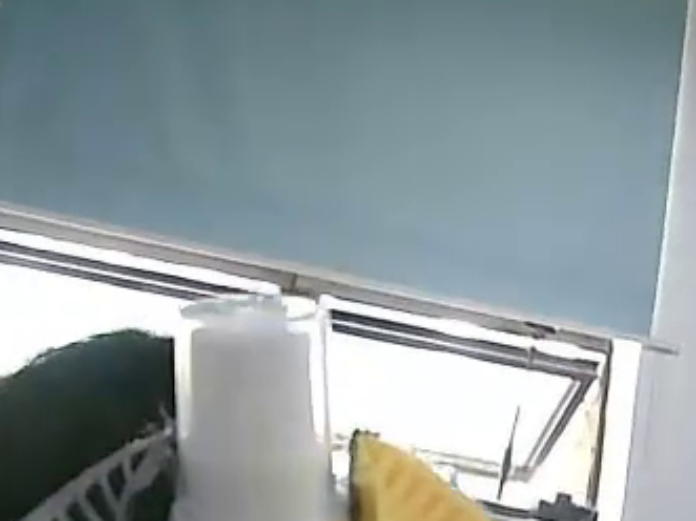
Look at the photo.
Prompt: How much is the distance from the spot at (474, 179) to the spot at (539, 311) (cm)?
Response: approx 32.1 centimetres

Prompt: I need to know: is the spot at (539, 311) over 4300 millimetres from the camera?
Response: Nope

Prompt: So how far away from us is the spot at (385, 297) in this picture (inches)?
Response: I'd estimate 83.5 inches.

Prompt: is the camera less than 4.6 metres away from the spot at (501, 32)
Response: Yep

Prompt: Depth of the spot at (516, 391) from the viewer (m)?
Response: Looks like 2.255 metres.

